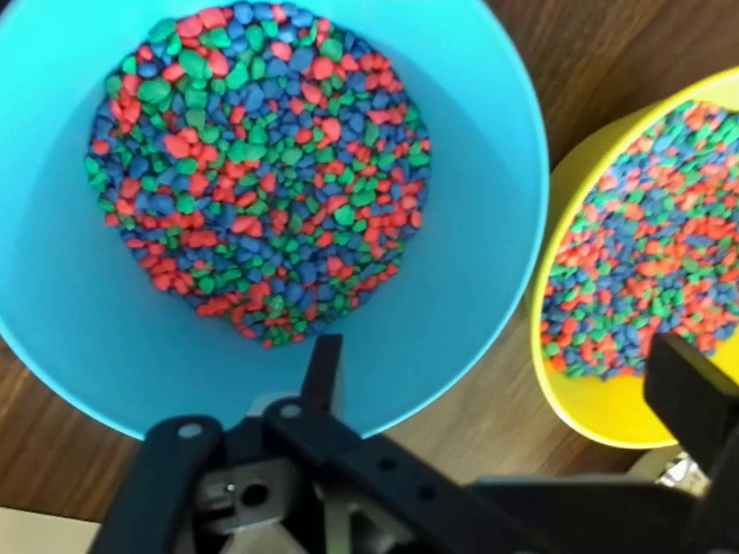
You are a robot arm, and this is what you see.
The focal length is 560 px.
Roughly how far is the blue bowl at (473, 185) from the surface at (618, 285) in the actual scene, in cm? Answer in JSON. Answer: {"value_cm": 10.5}
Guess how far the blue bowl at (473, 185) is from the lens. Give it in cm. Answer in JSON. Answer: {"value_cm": 21.7}
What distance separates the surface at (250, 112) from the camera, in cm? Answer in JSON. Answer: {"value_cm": 20.7}
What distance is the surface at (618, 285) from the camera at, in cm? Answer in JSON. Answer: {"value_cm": 27.0}
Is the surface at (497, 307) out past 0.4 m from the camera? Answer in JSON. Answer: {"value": false}
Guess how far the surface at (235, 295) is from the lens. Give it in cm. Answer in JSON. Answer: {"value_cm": 23.9}
